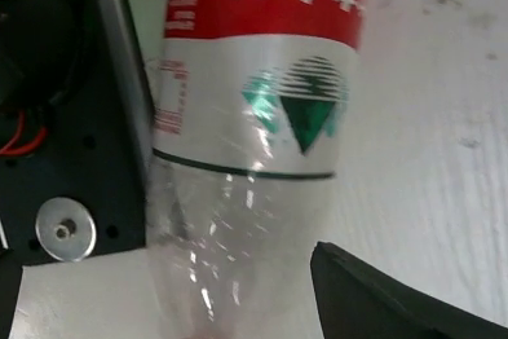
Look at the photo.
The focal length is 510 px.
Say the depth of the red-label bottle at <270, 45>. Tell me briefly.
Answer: 148 mm from the camera.
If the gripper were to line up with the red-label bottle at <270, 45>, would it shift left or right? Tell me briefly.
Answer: Should be right.
